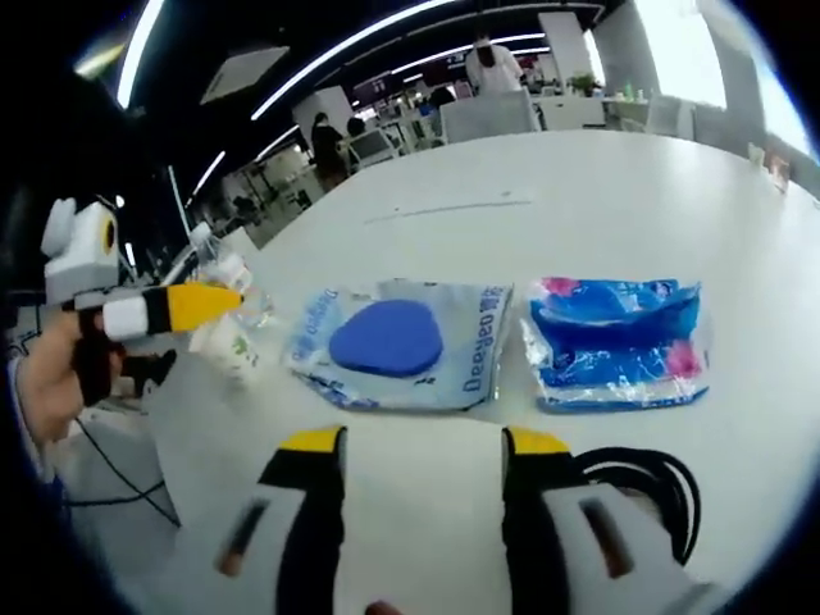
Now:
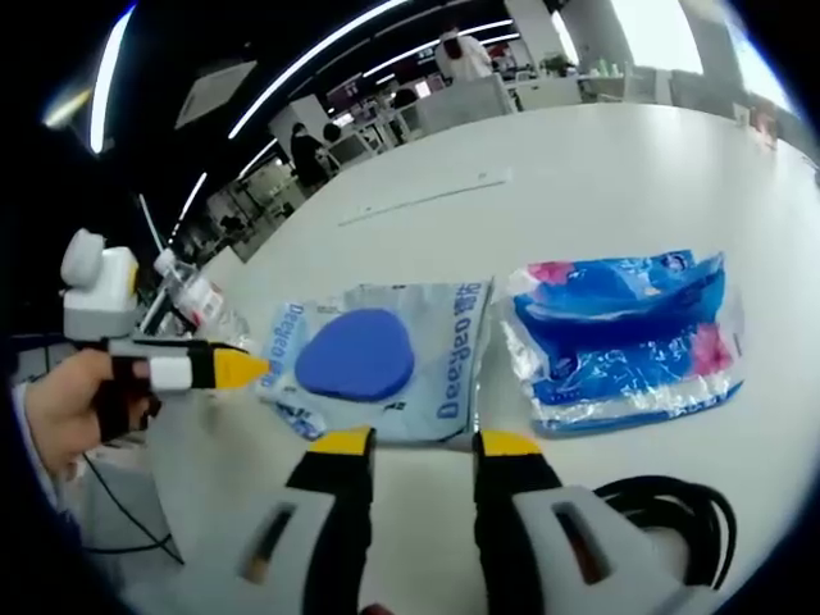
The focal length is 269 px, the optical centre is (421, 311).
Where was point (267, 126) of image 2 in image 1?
[290, 112]
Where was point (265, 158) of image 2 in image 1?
[285, 143]
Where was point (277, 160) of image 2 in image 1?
[296, 147]
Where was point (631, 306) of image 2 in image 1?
[619, 318]
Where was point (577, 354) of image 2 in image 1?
[575, 351]
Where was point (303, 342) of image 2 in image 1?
[336, 323]
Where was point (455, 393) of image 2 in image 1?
[479, 372]
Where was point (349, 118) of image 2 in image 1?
[372, 113]
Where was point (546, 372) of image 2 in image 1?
[550, 361]
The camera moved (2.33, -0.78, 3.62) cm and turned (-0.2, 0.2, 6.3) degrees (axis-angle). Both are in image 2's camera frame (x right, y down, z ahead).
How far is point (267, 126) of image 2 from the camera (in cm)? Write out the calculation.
Same point in image 1: (290, 112)
Lens distortion: too large to triangulate
Depth: about 387.2 cm
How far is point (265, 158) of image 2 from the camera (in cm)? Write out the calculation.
Same point in image 1: (285, 143)
Lens distortion: too large to triangulate
Depth: about 421.2 cm
